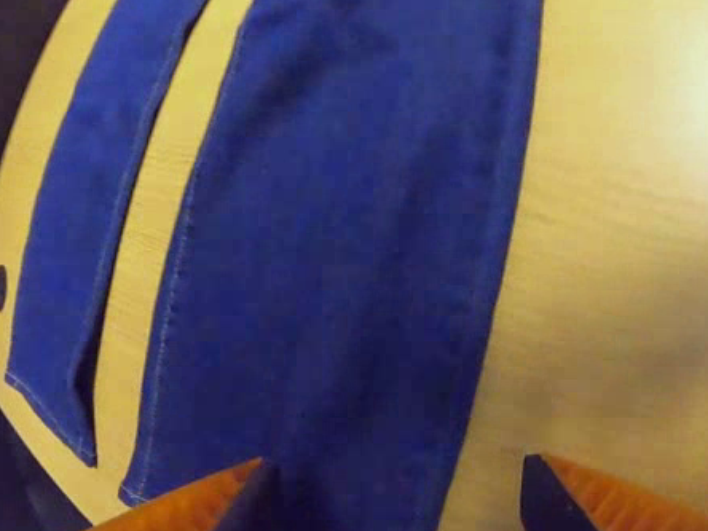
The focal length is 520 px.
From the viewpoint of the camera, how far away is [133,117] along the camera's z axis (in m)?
0.323

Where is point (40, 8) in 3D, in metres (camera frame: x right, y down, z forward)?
(-0.423, -0.368, 0.497)

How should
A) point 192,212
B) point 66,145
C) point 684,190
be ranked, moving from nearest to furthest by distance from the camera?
point 684,190, point 192,212, point 66,145

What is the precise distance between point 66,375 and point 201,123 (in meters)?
0.228

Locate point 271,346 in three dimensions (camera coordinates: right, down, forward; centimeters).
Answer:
(-3.6, 4.1, 22.0)

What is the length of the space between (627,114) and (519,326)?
9.3 centimetres

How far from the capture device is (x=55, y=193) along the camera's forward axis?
383 mm

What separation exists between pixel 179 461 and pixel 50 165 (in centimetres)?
33.0

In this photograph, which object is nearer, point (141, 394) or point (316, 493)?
point (316, 493)

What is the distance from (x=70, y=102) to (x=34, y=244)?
15.2cm

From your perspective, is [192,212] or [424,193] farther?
[192,212]

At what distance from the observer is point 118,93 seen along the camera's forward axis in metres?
0.344

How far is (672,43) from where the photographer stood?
144 millimetres

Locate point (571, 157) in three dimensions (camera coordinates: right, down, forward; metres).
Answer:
(0.076, -0.043, 0.163)

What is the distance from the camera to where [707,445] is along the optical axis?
0.411 feet

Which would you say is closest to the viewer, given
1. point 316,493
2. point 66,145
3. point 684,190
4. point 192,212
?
point 684,190

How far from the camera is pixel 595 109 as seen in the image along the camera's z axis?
0.159 metres

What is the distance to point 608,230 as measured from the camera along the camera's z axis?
0.154 m

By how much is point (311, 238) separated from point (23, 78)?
0.577 m

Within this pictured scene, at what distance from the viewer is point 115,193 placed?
1.042 ft

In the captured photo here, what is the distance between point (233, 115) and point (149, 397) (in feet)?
0.604

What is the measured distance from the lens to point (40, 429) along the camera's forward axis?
0.372 metres

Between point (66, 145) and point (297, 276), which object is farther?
point (66, 145)
